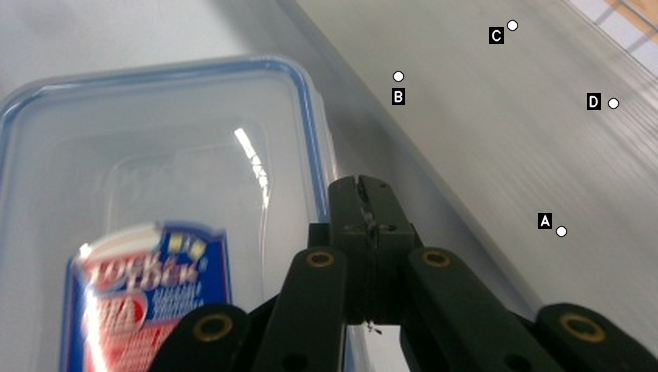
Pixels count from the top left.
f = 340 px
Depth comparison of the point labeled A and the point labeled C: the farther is the point labeled C.
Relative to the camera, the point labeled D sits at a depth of 19.8 centimeters.
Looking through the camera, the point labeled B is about 20.7 centimeters away.
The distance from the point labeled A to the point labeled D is 9.1 centimeters.
